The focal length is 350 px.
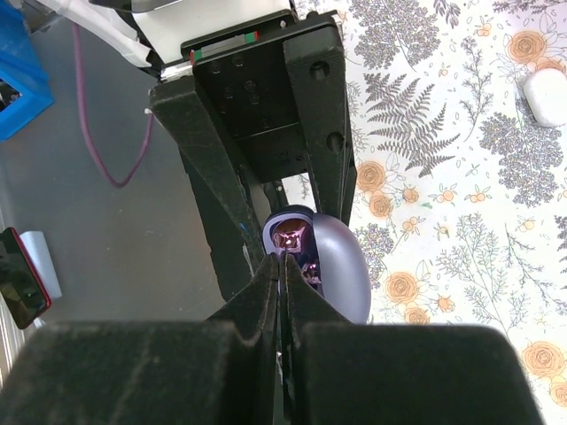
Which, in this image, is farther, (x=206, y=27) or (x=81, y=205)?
(x=81, y=205)

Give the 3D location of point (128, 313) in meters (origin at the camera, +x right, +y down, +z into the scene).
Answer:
(-0.244, 0.153, 0.542)

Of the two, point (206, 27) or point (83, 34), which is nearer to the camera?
point (206, 27)

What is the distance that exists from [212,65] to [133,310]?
49.3 centimetres

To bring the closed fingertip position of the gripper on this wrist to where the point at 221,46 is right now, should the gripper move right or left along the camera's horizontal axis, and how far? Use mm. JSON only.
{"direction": "left", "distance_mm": 24}

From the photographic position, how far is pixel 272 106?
166 mm

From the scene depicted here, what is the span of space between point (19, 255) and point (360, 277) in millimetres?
625

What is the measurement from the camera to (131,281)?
54.3cm

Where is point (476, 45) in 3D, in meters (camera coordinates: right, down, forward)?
(0.239, -0.213, 0.428)

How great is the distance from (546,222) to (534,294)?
0.277ft

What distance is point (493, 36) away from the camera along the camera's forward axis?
42.3 centimetres

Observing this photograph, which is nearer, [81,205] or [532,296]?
[532,296]

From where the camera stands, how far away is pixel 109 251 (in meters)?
0.556

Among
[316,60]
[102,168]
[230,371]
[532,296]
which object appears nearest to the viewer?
[230,371]

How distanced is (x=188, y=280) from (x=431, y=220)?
1.144 feet

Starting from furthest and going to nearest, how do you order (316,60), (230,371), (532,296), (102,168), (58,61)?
(58,61) → (102,168) → (532,296) → (316,60) → (230,371)

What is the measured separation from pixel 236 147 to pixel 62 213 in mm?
535

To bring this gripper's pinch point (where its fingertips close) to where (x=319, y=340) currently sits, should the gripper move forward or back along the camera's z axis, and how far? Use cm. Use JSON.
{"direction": "back", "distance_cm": 11.5}

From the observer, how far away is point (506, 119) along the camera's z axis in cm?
41.5

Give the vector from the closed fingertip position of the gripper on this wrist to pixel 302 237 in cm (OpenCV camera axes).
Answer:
(1.0, -1.0, 0.6)

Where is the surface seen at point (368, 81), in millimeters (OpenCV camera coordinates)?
(112, -179, 461)

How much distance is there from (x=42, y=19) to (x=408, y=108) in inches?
25.84

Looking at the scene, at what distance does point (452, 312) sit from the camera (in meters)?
0.421

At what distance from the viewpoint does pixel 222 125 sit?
0.165 meters

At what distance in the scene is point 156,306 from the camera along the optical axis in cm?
52.9

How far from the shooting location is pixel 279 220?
6.40 inches

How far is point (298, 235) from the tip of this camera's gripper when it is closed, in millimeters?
14
